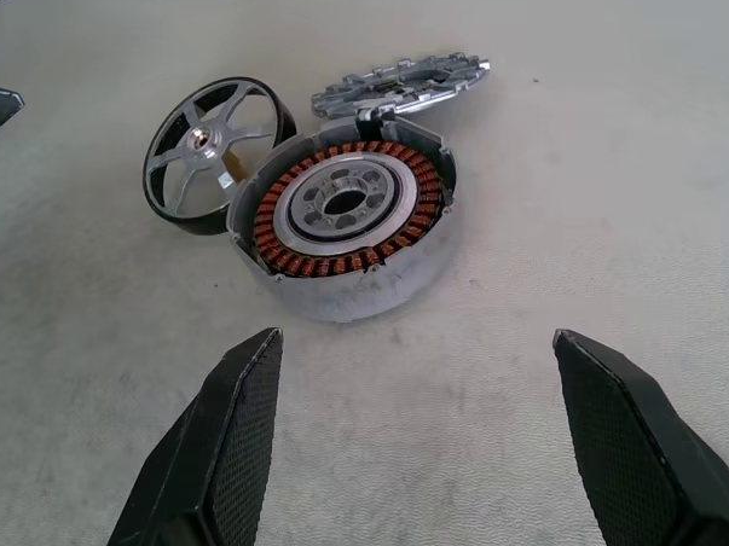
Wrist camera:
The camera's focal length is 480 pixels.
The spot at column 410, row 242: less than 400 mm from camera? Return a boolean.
True
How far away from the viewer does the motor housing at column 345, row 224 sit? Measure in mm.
196
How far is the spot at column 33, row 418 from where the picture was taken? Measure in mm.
210
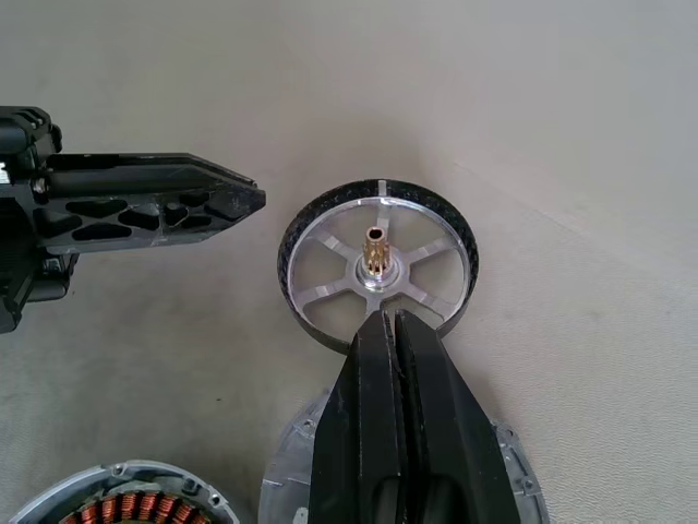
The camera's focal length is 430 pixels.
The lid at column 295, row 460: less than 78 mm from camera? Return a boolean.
False
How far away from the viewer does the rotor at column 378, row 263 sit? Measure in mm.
187
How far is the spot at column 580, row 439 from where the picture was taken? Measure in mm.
151
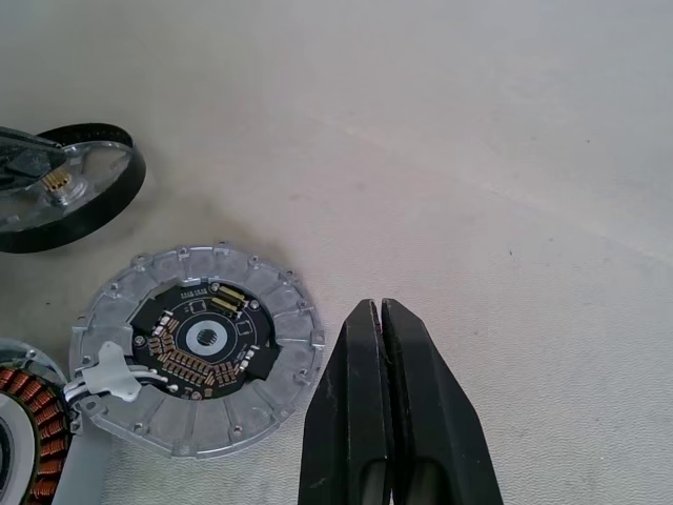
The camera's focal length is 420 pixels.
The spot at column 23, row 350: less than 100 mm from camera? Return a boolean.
False
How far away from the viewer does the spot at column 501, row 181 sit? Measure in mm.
218
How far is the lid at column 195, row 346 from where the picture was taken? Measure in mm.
161
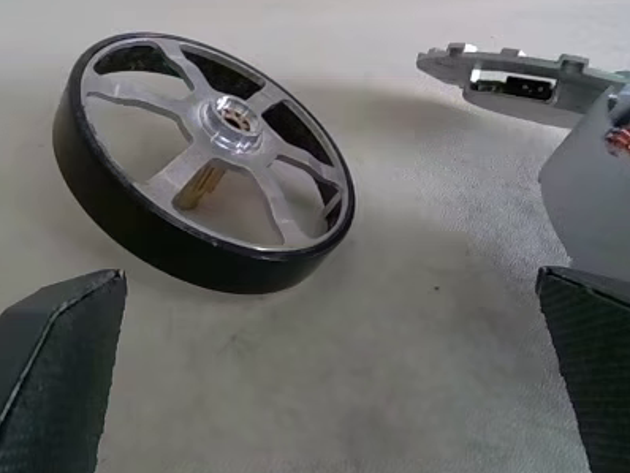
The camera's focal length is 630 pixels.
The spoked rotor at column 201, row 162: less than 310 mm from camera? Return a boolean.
True
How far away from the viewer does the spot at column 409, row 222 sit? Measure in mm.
202
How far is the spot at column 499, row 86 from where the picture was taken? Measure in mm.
226
